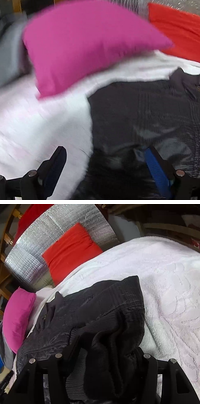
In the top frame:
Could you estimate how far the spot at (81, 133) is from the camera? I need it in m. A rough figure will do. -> 0.20 metres, roughly.
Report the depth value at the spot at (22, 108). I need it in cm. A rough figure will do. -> 25 centimetres or so.
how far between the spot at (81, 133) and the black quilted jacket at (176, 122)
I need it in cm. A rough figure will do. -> About 15 centimetres.
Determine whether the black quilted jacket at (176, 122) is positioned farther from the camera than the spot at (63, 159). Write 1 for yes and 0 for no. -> 1
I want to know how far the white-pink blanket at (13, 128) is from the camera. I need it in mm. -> Estimated at 209 millimetres.
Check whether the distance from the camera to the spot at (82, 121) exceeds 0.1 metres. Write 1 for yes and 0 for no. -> 1
